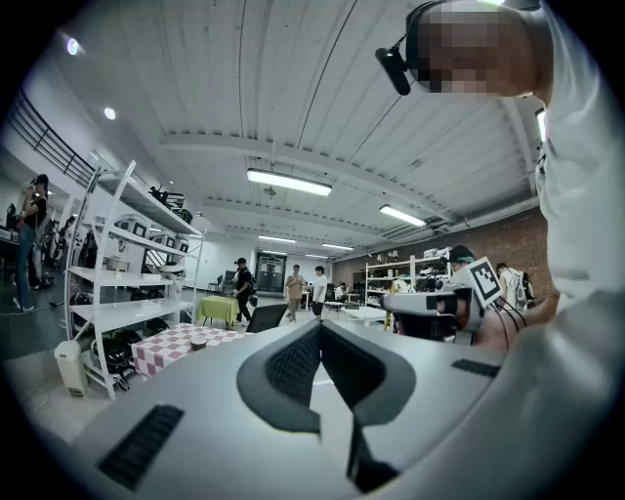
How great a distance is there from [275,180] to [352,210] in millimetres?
2010

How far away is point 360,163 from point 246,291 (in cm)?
345.4

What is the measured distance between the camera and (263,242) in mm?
5056

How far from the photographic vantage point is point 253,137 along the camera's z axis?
1.498m

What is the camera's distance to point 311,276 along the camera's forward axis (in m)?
5.432

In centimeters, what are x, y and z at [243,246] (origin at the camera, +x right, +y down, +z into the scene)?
(-299.0, -19.6, 566.9)

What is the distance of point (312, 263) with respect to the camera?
5.516m

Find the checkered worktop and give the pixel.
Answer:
(171, 351)

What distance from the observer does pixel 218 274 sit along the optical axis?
518.8 cm

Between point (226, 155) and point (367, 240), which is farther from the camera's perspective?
point (367, 240)

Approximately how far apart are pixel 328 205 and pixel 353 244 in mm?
2395

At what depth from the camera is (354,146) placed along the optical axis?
63.80 inches

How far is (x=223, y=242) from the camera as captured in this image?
541.0 cm

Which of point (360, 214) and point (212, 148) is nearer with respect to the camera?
point (212, 148)

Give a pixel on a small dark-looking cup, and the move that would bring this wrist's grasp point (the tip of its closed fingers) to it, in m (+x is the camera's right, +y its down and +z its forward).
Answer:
(198, 344), offset (-0.534, 0.361, 0.380)

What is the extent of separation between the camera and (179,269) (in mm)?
1718

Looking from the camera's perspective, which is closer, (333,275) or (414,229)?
(414,229)

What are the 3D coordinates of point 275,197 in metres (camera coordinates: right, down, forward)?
(-0.872, -1.144, 2.980)

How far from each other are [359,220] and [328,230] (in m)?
1.220
